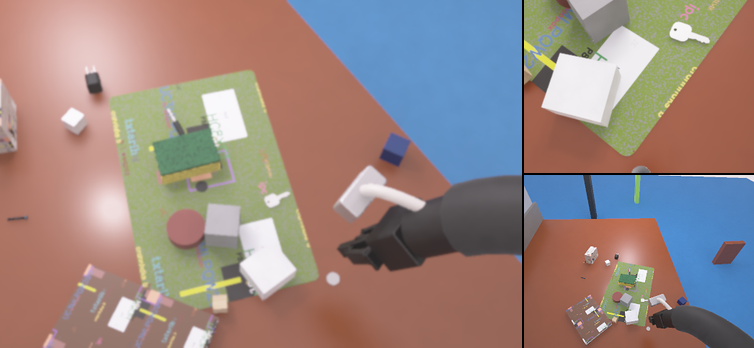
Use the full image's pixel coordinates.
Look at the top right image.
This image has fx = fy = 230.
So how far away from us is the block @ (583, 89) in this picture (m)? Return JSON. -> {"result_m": 0.222}
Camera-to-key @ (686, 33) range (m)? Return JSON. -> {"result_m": 0.268}
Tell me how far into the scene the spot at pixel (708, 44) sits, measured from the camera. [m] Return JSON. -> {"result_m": 0.266}
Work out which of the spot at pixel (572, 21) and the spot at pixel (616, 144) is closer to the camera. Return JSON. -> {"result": "spot at pixel (616, 144)"}
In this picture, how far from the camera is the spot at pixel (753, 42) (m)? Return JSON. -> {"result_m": 0.265}
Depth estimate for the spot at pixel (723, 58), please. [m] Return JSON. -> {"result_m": 0.262}
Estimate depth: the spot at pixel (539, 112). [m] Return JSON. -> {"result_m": 0.256}
